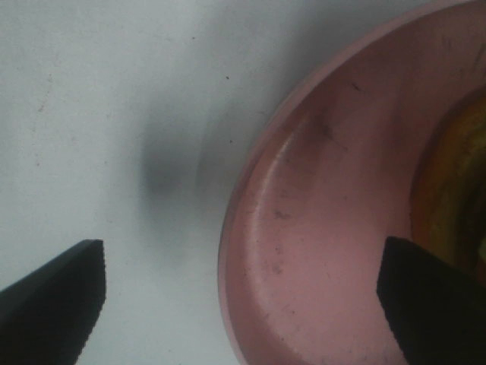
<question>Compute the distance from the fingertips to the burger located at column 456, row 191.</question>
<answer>Around 0.089 m</answer>
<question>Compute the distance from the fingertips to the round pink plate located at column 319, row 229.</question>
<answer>Around 0.046 m</answer>
